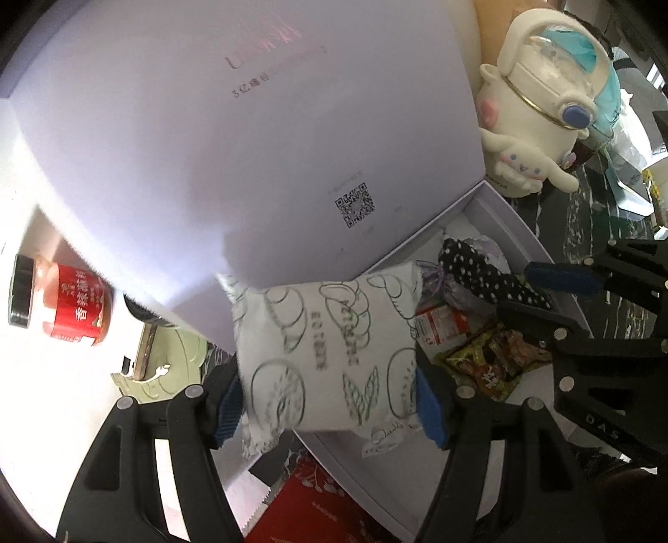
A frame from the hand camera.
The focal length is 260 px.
the point at (396, 327) depth: 0.097 metres
the point at (353, 453) distance from viewpoint: 0.196 metres
depth of the point at (247, 67): 0.083 metres
farther from lens, the point at (532, 389) or the point at (253, 184): the point at (532, 389)
distance from the point at (375, 279) to the point at (532, 389): 0.231 metres
the point at (375, 279) vs the point at (483, 376) closest: the point at (375, 279)
distance the point at (253, 184) to the point at (483, 376): 0.209 metres
